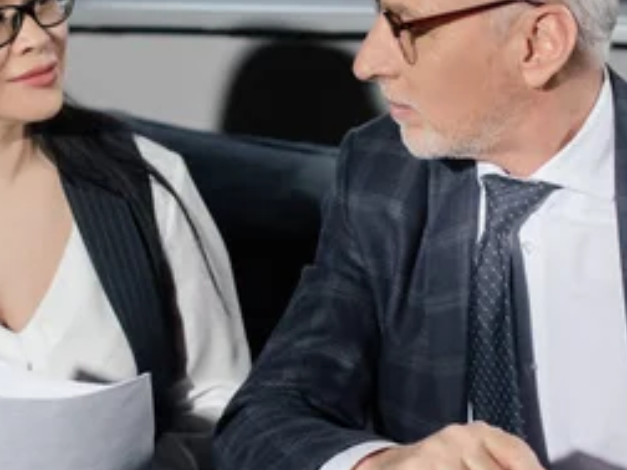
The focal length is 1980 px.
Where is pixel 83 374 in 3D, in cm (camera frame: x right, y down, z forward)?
(-25, 15, 211)

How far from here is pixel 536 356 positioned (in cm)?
197

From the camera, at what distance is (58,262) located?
2.16 meters

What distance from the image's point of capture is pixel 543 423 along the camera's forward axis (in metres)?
1.97

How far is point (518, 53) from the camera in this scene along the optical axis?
1.94 meters

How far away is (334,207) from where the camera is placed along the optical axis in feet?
6.86

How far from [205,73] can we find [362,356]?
107 cm

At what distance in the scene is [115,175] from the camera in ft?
7.15

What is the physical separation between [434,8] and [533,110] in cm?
15

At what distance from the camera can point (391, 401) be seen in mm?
2042

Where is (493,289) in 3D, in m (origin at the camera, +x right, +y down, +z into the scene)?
(0.18, 0.05, 1.97)

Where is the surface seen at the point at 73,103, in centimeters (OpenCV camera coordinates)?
(-28, -15, 228)

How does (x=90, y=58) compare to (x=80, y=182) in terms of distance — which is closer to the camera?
(x=80, y=182)

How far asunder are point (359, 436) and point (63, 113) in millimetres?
611

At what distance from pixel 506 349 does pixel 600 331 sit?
0.09 metres

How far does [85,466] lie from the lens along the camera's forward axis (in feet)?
5.82

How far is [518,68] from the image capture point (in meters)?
1.94

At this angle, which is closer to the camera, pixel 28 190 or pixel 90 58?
pixel 28 190

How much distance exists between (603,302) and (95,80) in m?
1.32

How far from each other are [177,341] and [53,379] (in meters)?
0.23
